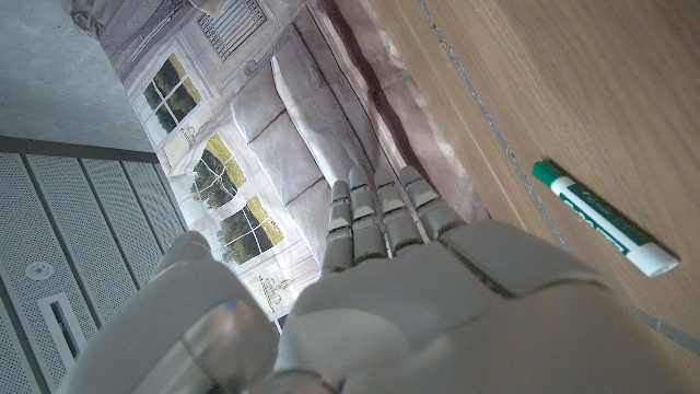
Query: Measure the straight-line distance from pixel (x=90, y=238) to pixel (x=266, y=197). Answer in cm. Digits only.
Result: 111.8
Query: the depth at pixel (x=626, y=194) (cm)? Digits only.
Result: 18.1
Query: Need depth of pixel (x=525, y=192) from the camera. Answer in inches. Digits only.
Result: 13.1
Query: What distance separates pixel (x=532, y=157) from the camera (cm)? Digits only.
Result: 27.4
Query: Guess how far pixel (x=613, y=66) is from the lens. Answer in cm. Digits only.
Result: 14.5
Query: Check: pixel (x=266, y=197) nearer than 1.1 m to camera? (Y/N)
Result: Y
